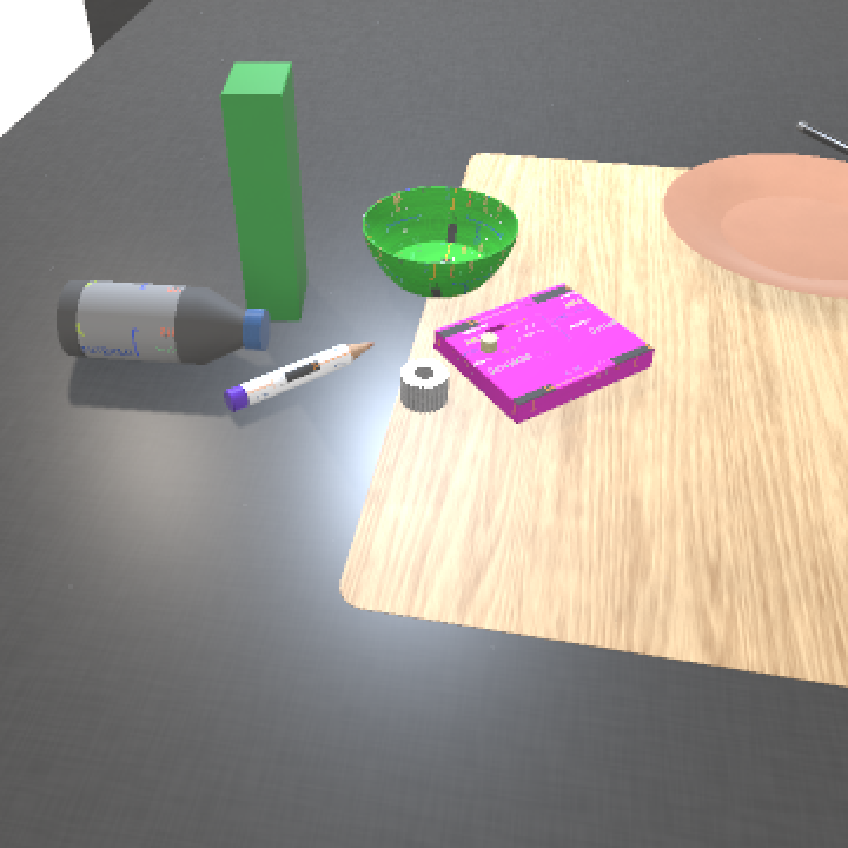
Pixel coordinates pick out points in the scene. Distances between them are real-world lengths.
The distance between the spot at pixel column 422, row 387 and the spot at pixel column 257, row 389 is 11.4 centimetres.
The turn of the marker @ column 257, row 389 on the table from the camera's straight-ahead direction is 53°.
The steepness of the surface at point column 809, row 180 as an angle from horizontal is 19°.
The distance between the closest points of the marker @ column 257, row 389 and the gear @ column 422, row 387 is 4.6 centimetres.
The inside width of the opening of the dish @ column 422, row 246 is 12.2 centimetres.
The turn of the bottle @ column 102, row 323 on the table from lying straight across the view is 5°.
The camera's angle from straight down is 49°.
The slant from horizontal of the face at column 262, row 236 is 90°.
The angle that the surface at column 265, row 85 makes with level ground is 2°.
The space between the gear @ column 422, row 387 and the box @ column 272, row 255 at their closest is 11.7 centimetres.
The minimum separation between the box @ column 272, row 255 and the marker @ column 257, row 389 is 5.7 centimetres.
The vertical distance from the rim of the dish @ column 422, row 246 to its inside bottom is 4.2 centimetres.
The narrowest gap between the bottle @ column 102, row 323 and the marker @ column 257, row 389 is 2.0 centimetres.
